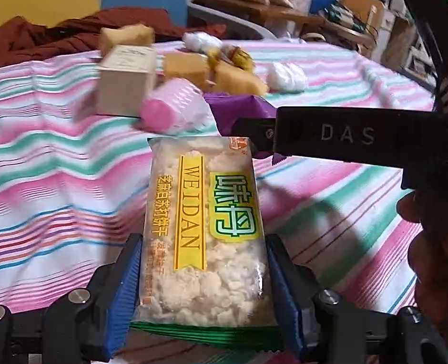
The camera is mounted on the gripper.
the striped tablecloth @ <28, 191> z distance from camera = 18 cm.
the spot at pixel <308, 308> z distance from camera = 8 cm.
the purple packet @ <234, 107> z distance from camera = 18 cm.
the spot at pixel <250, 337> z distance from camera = 10 cm.
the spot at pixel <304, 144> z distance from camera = 12 cm.
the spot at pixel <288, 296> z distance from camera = 9 cm.
